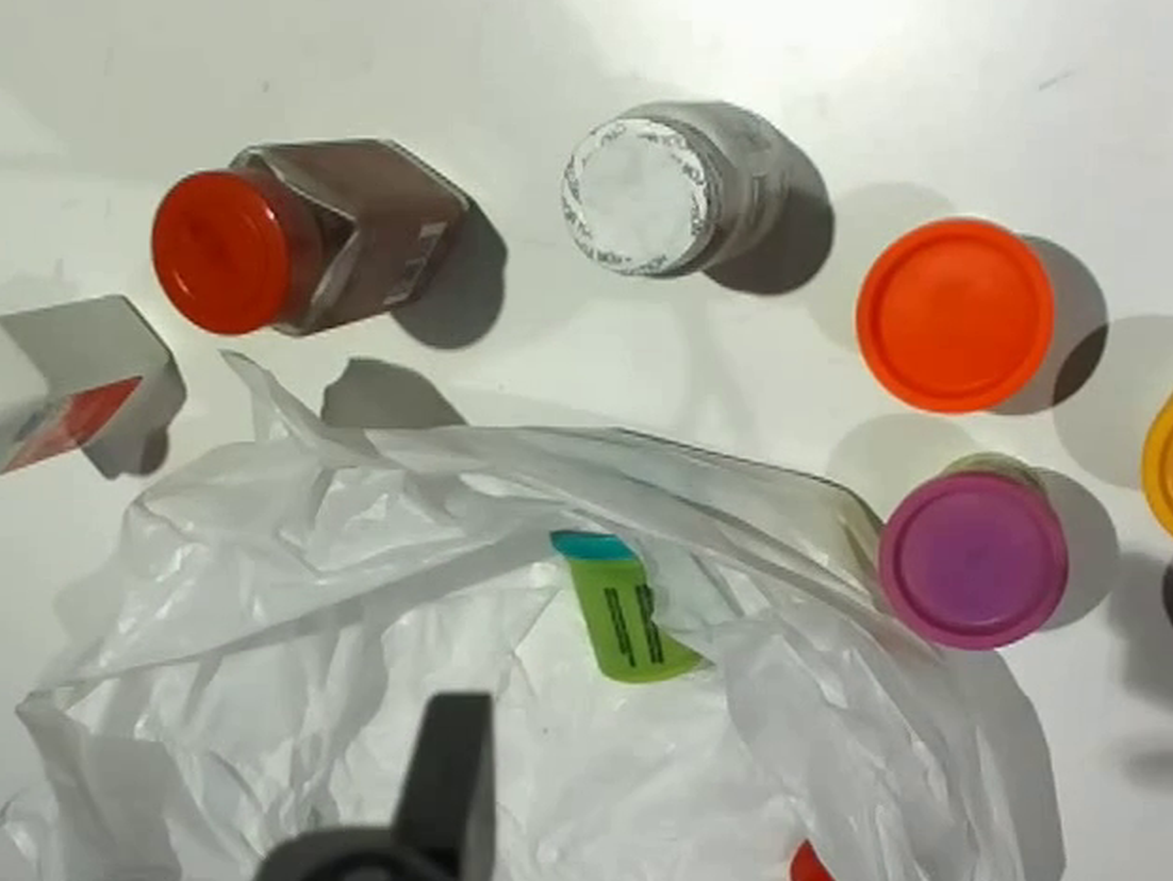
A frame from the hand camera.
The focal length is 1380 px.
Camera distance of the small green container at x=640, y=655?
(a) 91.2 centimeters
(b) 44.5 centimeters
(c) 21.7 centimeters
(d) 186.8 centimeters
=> b
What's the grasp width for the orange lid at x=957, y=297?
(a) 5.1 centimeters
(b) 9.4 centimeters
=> a
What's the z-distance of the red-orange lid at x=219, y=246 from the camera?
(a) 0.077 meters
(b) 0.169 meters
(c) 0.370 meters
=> c
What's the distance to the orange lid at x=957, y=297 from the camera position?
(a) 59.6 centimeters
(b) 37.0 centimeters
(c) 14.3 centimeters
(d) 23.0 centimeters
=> b
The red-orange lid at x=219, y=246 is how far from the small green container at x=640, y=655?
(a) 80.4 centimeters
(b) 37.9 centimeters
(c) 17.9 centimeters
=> c
